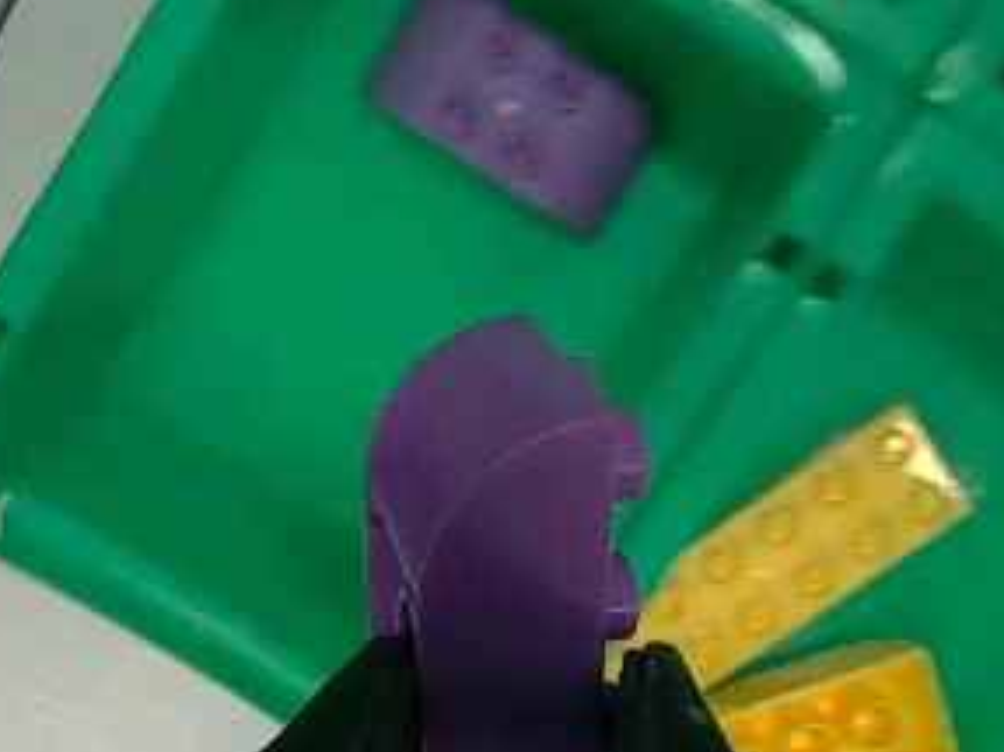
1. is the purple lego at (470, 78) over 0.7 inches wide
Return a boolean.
True
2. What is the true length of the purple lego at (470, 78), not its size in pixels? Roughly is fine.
~2 inches.
